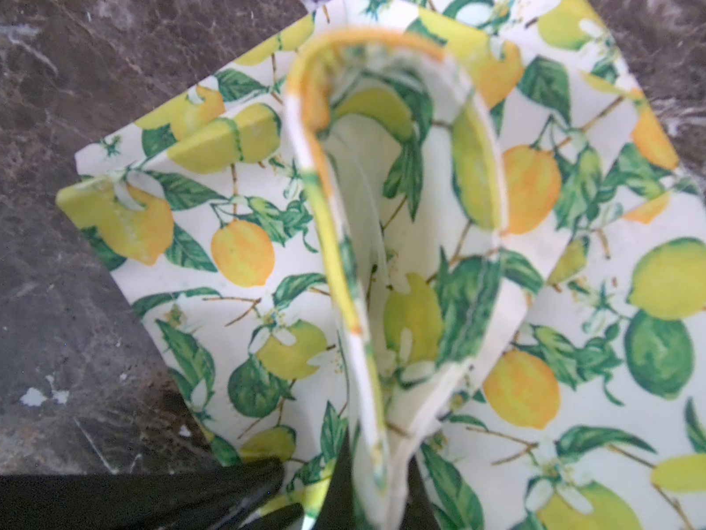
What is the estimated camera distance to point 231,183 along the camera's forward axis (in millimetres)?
109

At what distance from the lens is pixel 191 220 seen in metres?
0.11

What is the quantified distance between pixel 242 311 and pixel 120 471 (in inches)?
3.49

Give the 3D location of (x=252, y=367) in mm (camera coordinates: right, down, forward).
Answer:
(-36, 35, 111)

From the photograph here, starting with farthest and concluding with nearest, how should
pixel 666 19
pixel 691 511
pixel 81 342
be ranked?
pixel 81 342 > pixel 666 19 > pixel 691 511

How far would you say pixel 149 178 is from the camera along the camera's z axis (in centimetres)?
10.4

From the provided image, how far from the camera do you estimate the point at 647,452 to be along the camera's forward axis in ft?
0.25

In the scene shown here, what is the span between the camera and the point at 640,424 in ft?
0.25

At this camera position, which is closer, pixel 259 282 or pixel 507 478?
pixel 507 478

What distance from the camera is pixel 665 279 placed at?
0.07 meters

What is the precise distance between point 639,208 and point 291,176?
0.357 ft

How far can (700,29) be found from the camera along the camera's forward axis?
0.325 ft

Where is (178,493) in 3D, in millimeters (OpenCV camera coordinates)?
(-49, 61, 89)

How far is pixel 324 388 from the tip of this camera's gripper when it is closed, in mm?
25

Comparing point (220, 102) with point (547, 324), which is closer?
point (547, 324)

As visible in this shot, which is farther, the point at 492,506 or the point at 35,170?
the point at 35,170

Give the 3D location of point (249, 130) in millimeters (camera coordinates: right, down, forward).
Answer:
(-35, -43, 104)

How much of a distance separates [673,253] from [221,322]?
0.466ft

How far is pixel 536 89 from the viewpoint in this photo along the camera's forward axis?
0.08m

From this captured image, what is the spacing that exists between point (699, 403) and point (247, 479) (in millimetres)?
135

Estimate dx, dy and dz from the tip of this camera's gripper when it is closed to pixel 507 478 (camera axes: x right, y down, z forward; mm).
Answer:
(38, 9, -10)

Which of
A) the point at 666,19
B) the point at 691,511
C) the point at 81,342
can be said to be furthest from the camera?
the point at 81,342

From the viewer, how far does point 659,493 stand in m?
0.07

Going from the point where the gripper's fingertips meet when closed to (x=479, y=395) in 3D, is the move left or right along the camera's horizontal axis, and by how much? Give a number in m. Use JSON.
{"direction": "right", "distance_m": 0.031}

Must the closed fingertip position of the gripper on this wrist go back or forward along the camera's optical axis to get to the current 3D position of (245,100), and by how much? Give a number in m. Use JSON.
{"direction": "forward", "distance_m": 0.018}

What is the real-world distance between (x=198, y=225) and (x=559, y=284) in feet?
0.39

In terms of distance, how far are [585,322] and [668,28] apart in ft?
0.37
